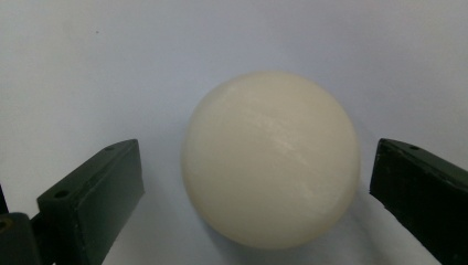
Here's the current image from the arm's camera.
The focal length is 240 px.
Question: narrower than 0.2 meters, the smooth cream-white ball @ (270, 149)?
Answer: Yes

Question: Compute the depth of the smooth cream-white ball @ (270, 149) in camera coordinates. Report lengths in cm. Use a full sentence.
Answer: The range from the camera to the smooth cream-white ball @ (270, 149) is 8.4 centimeters.

